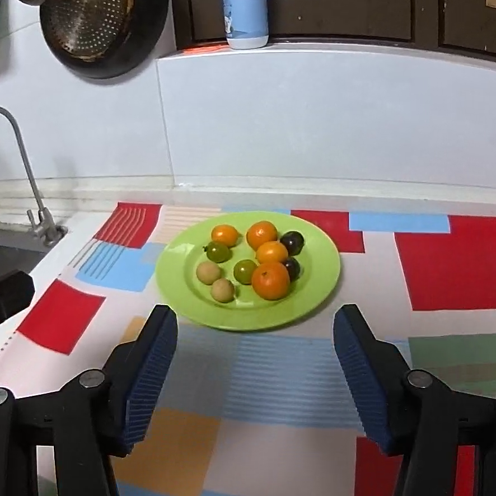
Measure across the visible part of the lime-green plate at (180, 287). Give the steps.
Physical size ≈ 21.5 cm
Edge pixels: (155, 271), (339, 271)
Size in the image = 339 - 155 = 184 px
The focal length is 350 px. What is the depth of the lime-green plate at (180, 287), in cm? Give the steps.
Distance from the camera = focal length × physical size / size in the image = 350 × 21.5 / 184 = 40.9 cm
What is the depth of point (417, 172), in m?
0.462
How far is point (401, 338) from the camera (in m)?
0.310
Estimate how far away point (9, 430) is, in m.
0.051
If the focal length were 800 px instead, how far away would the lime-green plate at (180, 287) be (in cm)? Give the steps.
Distance from the camera = focal length × physical size / size in the image = 800 × 21.5 / 184 = 93.5 cm
